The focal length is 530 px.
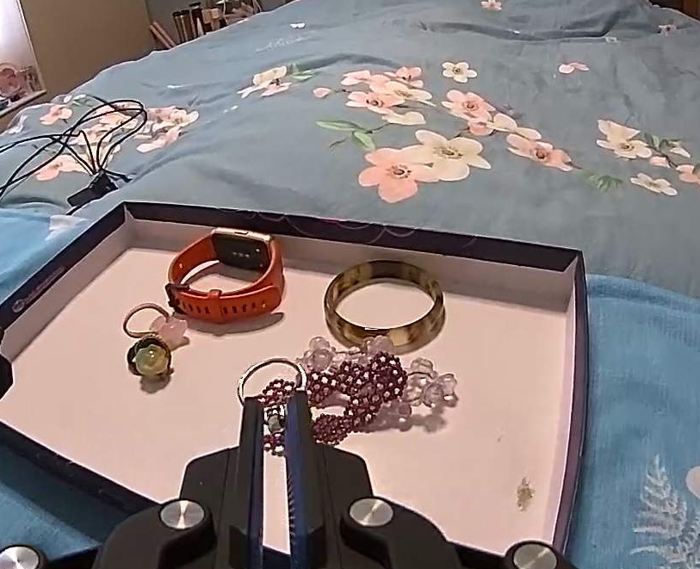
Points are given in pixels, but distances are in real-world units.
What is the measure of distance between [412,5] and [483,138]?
971 millimetres

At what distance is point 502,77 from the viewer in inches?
32.96

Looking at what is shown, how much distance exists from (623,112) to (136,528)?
90.4 centimetres

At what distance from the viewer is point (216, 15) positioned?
224.4 cm

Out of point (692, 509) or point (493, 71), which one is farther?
point (493, 71)

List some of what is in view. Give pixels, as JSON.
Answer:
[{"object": "metal ring", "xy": [270, 378]}]

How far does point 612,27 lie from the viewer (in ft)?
4.238

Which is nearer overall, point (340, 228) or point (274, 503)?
point (274, 503)

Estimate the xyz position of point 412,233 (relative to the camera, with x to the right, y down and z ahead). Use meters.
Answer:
(0.034, -0.027, 0.284)

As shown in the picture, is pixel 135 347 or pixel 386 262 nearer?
pixel 135 347

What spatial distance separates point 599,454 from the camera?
19.3cm

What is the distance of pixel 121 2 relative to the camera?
2.359 m

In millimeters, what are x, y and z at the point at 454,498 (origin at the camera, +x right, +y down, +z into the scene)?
(42, 81, 187)

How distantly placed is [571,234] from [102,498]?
0.407m

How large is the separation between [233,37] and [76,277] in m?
1.258

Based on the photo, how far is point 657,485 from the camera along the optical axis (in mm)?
176

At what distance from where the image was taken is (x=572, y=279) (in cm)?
26.0

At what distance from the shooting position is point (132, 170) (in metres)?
0.723
